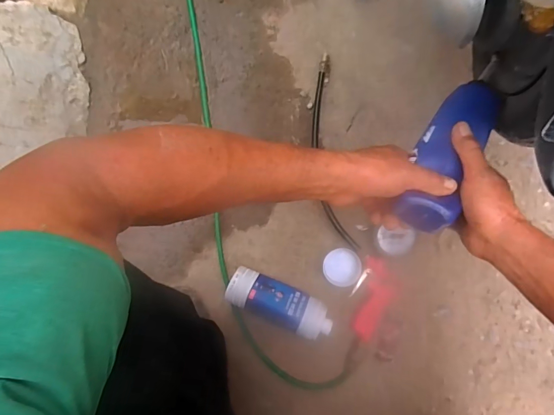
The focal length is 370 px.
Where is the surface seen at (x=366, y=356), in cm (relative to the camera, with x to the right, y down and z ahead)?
(14.1, 23.6, 59.2)

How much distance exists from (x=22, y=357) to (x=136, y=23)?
26.71 inches

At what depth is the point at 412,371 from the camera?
0.580m

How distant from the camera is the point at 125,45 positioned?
68.8 centimetres

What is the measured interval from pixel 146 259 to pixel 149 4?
1.525 ft

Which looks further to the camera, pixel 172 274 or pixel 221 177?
pixel 172 274

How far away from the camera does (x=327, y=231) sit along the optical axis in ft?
2.021

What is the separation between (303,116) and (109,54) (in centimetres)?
37.8

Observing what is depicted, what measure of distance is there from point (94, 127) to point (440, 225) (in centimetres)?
59.2

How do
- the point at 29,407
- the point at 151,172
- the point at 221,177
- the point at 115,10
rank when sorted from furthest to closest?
the point at 115,10
the point at 221,177
the point at 151,172
the point at 29,407

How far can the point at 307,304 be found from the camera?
1.865 ft

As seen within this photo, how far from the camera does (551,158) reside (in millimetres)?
316

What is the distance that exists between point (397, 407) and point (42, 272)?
570mm

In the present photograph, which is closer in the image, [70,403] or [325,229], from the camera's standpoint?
[70,403]

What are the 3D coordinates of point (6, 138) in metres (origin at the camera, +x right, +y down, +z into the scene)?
(-0.450, -0.115, 0.625)

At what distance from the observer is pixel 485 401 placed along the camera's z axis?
0.577 m

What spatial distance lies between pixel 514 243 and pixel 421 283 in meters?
0.241

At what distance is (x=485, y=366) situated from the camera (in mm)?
579

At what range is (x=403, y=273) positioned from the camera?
58.3cm

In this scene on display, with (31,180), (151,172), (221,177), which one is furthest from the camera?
(221,177)

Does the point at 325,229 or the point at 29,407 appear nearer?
the point at 29,407

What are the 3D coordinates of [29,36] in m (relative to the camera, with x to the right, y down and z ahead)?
(-0.432, -0.300, 0.656)

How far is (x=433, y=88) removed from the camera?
0.621m
